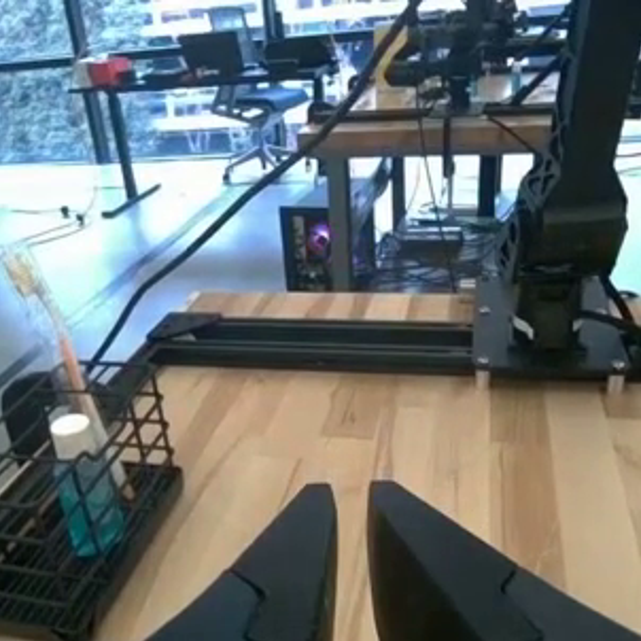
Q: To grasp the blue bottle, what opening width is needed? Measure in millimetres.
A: 31 mm or so.
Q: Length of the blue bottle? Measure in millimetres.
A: Roughly 87 mm at its longest.
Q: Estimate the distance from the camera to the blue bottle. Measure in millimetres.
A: The blue bottle sits about 393 mm away.
